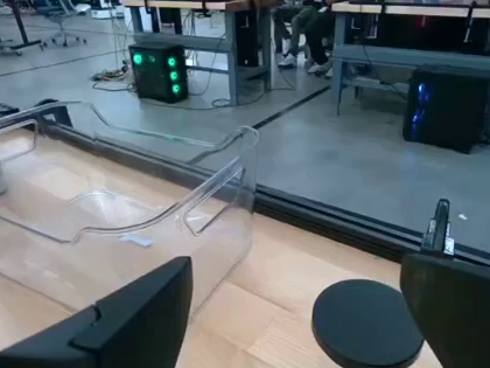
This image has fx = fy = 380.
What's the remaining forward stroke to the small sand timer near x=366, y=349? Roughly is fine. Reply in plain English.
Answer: Ignoring sideways offset, the small sand timer near x=366, y=349 is ahead of the fingertips along the gripper's pointing direction by 2 cm.
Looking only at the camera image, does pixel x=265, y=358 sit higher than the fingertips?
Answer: No.
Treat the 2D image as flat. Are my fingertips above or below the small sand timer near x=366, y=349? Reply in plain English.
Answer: The fingertips appear above the small sand timer near x=366, y=349 in the 2D image.
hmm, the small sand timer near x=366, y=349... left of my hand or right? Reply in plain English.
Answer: To grasp the small sand timer near x=366, y=349, the jaws have to slide right.
